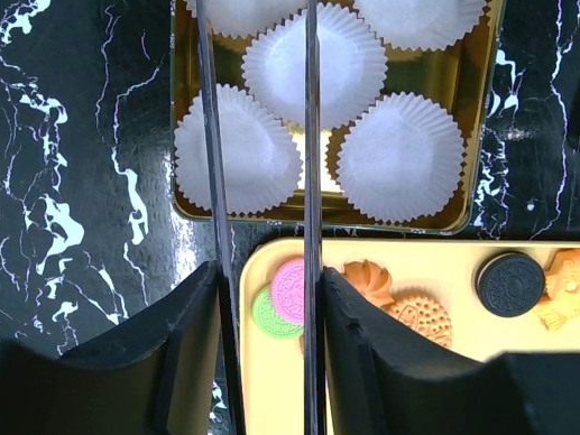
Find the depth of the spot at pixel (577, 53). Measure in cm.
28.0cm
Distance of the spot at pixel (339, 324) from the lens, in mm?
102mm
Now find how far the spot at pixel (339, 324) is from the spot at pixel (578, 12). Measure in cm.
28.5cm
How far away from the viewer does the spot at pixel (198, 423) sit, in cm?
9.6cm
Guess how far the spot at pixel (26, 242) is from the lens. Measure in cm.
29.8cm
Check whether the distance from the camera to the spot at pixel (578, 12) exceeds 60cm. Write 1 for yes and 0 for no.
0
